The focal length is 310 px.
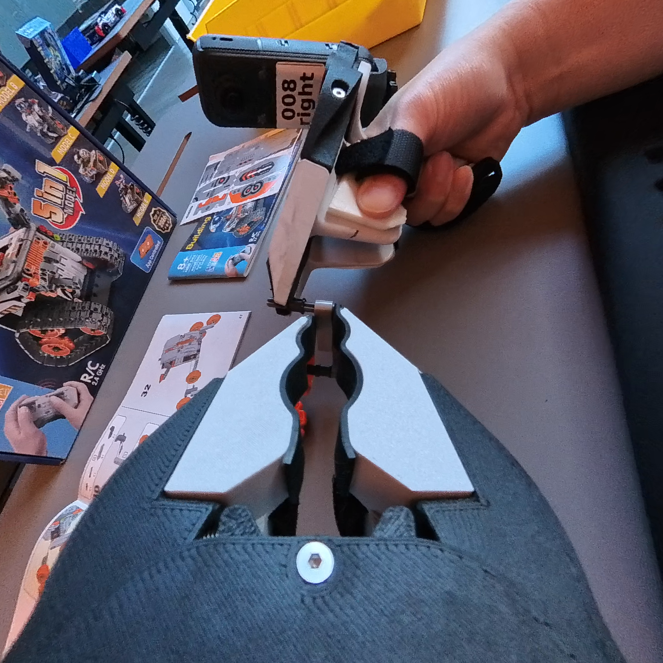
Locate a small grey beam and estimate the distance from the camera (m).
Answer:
(323, 334), 0.145 m

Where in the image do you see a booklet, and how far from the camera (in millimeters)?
[230,221], 360 millimeters

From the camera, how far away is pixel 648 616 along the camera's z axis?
10.8cm

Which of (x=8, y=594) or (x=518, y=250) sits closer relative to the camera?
(x=518, y=250)

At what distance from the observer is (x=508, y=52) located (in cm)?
17.4

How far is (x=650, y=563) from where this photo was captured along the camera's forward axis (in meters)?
0.11

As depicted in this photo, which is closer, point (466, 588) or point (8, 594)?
point (466, 588)

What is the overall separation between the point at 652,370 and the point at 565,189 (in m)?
0.13

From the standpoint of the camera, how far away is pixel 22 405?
0.27 meters

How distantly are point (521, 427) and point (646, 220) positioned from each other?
0.11 metres

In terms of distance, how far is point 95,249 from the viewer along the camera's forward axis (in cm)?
33.2

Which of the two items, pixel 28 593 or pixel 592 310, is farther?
pixel 28 593

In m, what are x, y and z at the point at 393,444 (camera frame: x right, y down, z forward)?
(0.014, 0.027, 0.073)

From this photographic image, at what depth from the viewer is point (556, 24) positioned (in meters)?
0.17

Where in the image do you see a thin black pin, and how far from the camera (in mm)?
(295, 304), 145 mm

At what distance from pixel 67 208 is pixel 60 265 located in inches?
2.31

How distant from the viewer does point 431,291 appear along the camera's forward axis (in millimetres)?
207

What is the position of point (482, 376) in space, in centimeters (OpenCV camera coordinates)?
(8.1, 2.5, 16.9)

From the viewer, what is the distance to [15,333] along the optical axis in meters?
0.27

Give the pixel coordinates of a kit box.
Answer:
(32,233)

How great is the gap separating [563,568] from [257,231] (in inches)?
12.83
